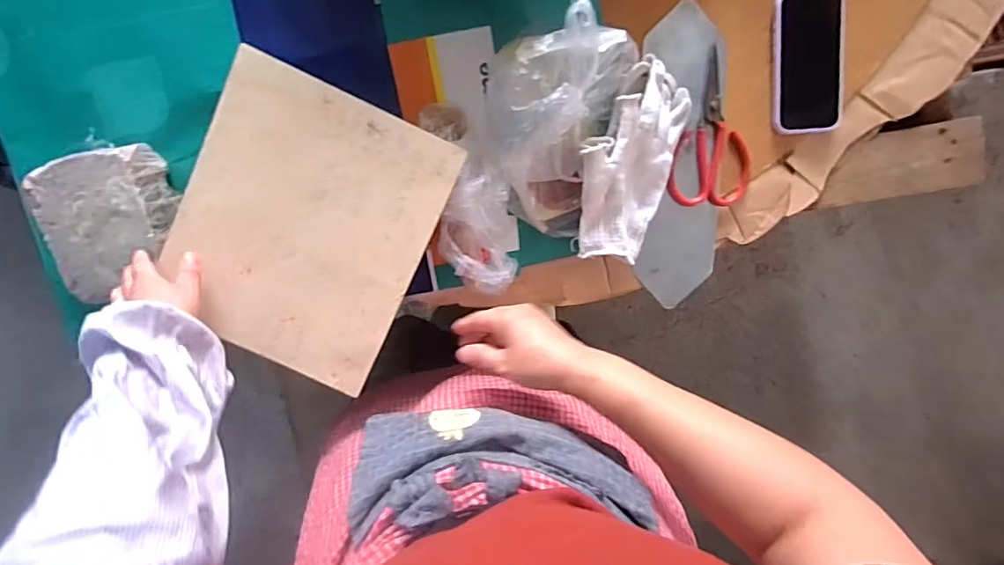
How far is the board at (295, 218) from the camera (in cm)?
53.0
